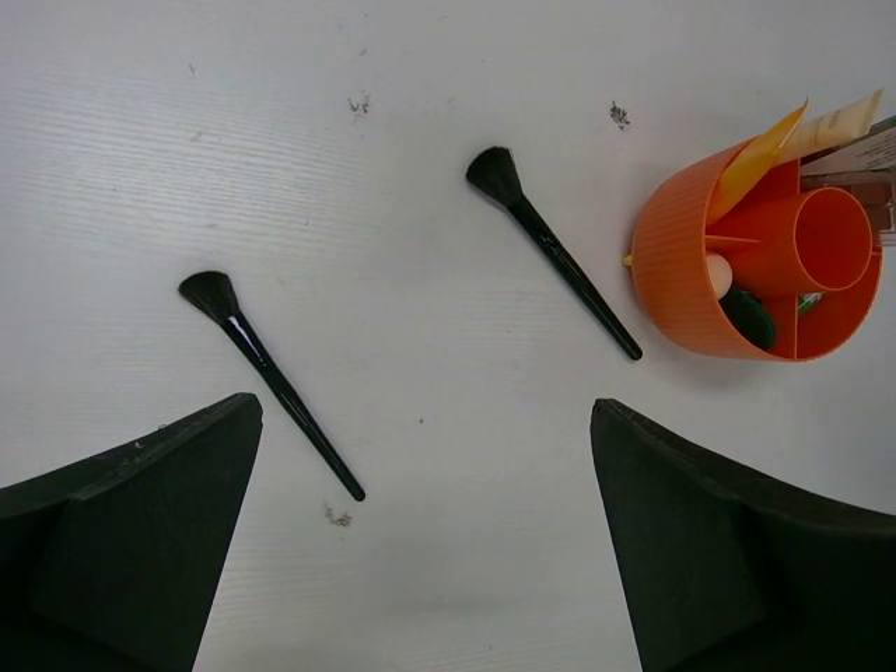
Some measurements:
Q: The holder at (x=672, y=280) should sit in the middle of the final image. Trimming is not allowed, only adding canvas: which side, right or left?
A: right
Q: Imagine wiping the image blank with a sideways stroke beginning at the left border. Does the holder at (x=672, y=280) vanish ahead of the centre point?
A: no
